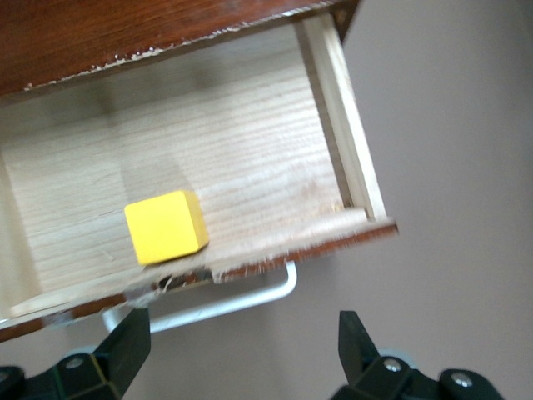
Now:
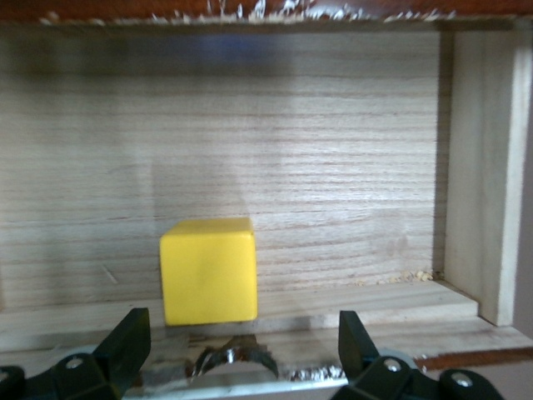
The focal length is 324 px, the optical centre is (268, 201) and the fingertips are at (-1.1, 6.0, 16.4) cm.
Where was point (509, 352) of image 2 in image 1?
[375, 230]
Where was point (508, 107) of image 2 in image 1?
[332, 67]
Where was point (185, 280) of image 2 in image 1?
[144, 232]
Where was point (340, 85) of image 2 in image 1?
[234, 86]
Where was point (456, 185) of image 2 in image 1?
[336, 132]
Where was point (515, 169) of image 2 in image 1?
[349, 106]
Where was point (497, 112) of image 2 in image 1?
[331, 73]
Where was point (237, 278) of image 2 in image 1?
[180, 223]
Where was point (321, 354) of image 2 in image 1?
[243, 261]
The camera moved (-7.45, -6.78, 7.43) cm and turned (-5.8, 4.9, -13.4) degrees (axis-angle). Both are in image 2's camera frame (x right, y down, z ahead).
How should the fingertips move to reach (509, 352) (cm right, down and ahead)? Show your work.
In image 1: (375, 230)
Lens distortion: small
With the camera's turn undone = (375, 230) rotated by (5.8, -4.9, 13.4) degrees = (339, 217)
Disparity in x = 339 − 509 = -170 px
Pixels from centre = 339 − 268 = 71 px
Depth = (focal length × move right − pixels from centre × move ahead) ÷ disparity = (324 × (-7.45) − 71 × 7.43) ÷ (-170) = (-2413.8 − 527.53) ÷ (-170) = -2941.33 ÷ (-170) = 17.3 cm
Right of the camera ≈ 13.0 cm
Down from the camera ≈ 8.2 cm
Offset = (right, down, depth) − fingertips = (13.0, 8.2, 17.3) − (-1.1, 6.0, 16.4) = (14.1, 2.2, 0.9) cm
Between the fingers? no
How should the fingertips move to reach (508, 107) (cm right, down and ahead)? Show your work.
In image 1: (332, 67)
Lens distortion: small
With the camera's turn undone = (332, 67) rotated by (5.8, -4.9, 13.4) degrees = (340, 46)
Disparity in x = 340 − 508 = -168 px
Pixels from centre = 340 − 268 = 72 px
Depth = (focal length × move right − pixels from centre × move ahead) ÷ disparity = (324 × (-7.45) − 72 × 7.43) ÷ (-168) = (-2413.8 − 534.96) ÷ (-168) = -2948.76 ÷ (-168) = 17.6 cm
Right of the camera ≈ 13.3 cm
Down from the camera ≈ -5.2 cm
Offset = (right, down, depth) − fingertips = (13.3, -5.2, 17.6) − (-1.1, 6.0, 16.4) = (14.4, -11.2, 1.2) cm
Between the fingers? no
